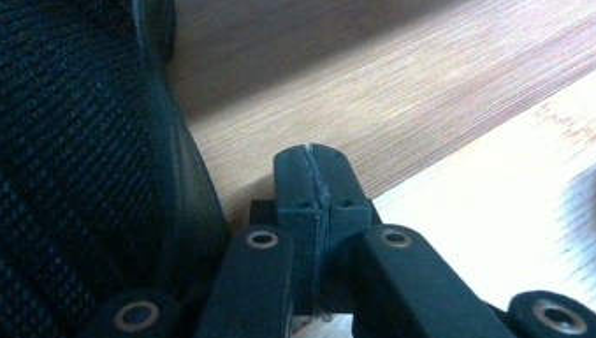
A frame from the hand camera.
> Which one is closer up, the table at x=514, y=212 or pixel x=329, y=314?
Pixel x=329, y=314 is nearer the lens.
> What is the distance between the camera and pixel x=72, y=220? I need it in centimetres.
Depth: 6.8 cm.
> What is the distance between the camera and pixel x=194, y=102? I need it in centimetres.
14.2 cm from the camera.
